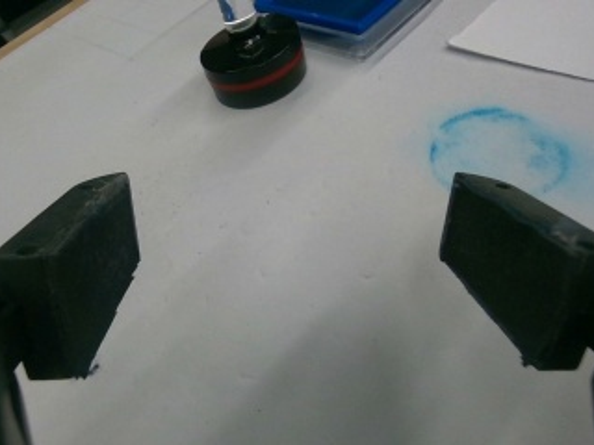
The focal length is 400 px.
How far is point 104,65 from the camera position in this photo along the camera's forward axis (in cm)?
27.8

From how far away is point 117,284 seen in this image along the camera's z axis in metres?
0.09

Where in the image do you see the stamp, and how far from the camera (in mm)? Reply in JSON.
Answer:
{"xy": [253, 62], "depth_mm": 190}

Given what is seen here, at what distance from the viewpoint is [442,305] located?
12.5 cm

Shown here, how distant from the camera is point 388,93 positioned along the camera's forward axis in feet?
0.62

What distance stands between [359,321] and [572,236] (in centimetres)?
6.7

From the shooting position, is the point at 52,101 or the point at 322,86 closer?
the point at 322,86

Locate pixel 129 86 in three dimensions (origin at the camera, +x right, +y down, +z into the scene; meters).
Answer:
(-0.108, -0.088, 0.251)

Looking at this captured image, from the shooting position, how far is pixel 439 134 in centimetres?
16.7

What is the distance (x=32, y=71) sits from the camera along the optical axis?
11.98 inches

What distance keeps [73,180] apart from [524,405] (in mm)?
213

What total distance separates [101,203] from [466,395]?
0.10m

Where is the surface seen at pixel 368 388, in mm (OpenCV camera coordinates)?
(20, 47, 115)

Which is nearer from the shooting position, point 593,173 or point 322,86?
point 593,173

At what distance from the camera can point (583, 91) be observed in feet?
0.54

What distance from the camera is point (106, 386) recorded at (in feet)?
0.43

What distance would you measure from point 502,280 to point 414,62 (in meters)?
0.14

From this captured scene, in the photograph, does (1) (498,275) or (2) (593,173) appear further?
(2) (593,173)
